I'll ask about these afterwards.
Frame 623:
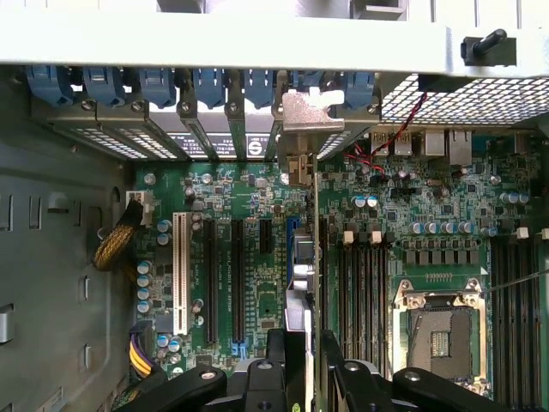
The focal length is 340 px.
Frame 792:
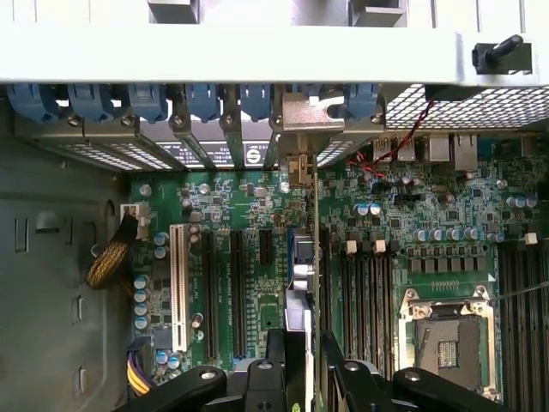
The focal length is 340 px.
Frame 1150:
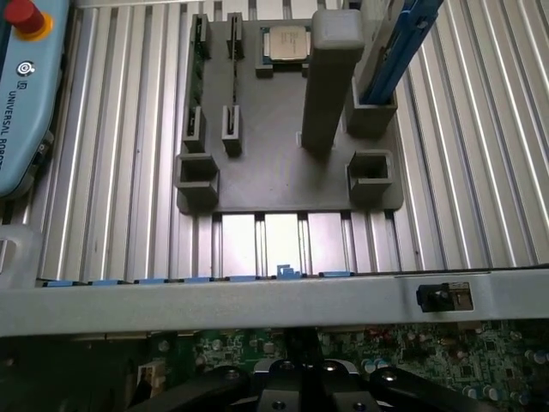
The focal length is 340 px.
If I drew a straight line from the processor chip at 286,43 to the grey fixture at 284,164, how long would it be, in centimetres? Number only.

12.9

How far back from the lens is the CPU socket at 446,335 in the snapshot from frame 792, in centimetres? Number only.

25.2

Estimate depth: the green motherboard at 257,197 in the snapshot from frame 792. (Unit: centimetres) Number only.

24.8

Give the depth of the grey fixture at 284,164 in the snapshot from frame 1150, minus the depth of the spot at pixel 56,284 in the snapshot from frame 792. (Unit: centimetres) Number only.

16.0

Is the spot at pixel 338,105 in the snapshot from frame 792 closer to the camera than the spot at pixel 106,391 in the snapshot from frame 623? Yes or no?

Yes.

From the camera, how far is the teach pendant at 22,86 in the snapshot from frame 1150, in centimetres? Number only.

31.4

